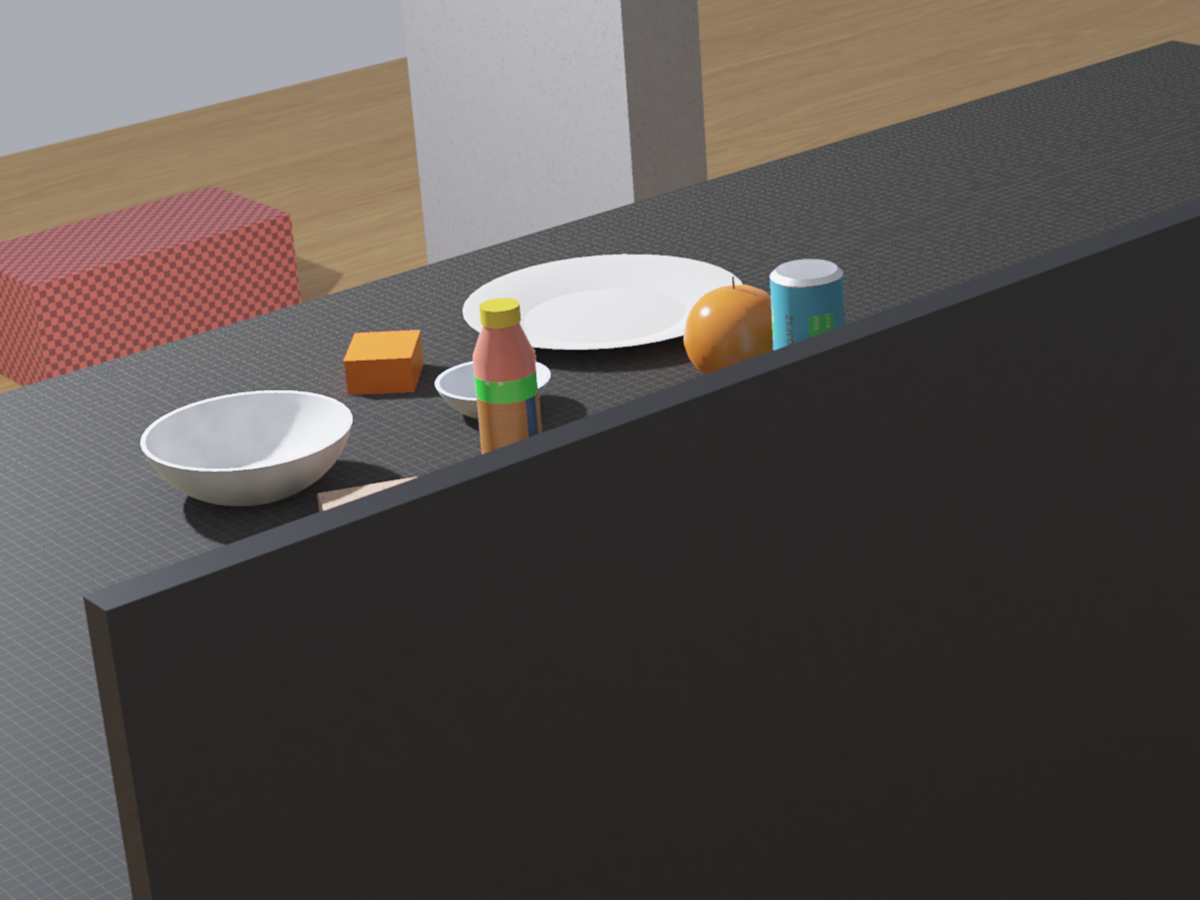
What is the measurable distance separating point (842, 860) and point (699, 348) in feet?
2.30

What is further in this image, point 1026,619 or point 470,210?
point 470,210

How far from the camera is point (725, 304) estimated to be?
2.00 metres

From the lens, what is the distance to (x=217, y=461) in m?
1.94

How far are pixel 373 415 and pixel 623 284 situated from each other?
33.1 cm

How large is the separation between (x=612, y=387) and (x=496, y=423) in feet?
0.64

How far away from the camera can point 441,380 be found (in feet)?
6.63

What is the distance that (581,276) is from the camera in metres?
2.28

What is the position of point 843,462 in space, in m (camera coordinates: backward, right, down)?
(-1.296, 0.123, 0.006)

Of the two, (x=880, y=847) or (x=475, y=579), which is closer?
(x=475, y=579)

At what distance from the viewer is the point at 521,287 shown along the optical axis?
2258 millimetres

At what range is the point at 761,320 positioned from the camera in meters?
2.00

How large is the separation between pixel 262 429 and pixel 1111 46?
16.684 feet

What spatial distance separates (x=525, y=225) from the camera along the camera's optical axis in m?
3.83

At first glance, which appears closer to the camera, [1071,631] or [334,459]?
[1071,631]

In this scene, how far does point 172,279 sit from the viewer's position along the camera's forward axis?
488.0 cm

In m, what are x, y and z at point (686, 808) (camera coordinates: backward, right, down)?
(-1.291, 0.044, 0.180)
